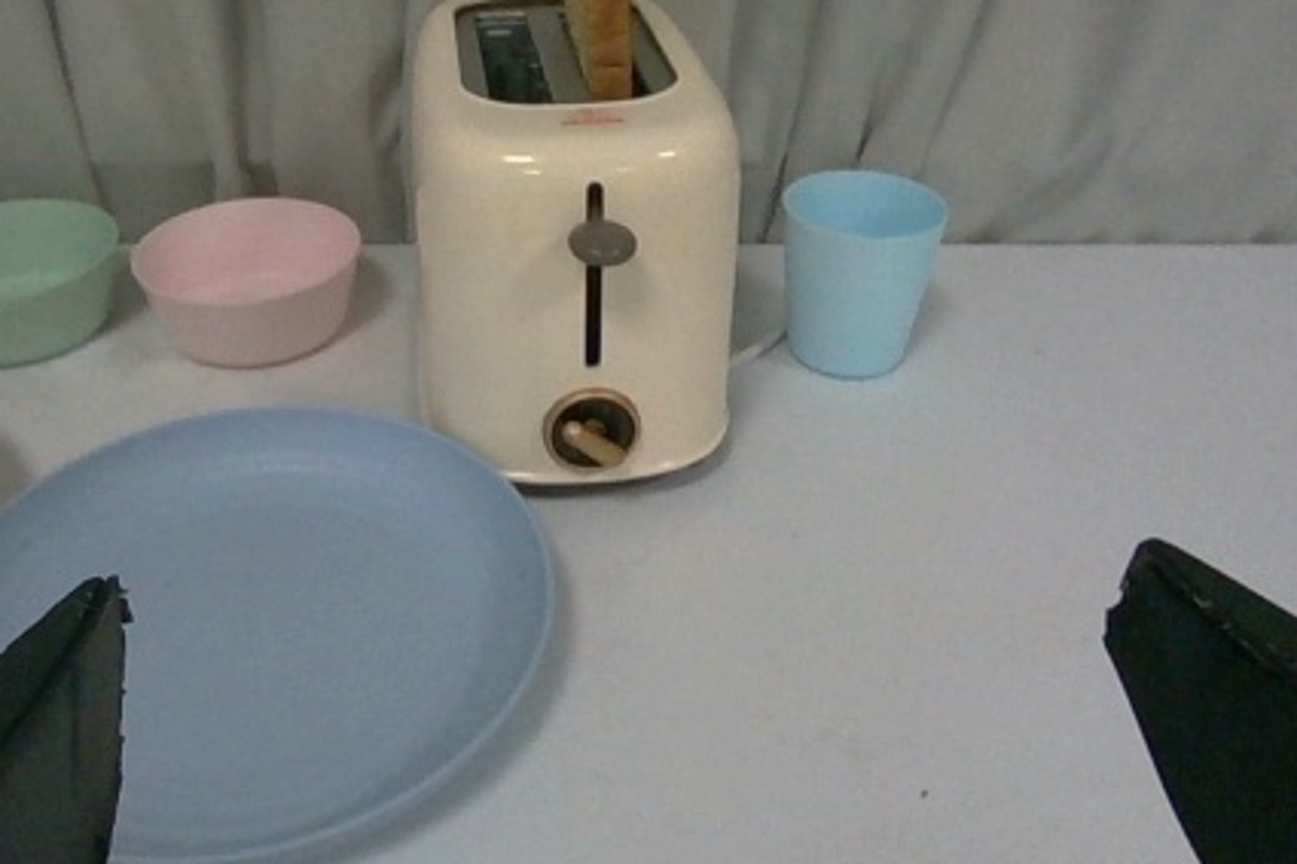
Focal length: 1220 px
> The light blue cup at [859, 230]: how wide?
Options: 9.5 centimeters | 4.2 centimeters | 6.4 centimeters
6.4 centimeters
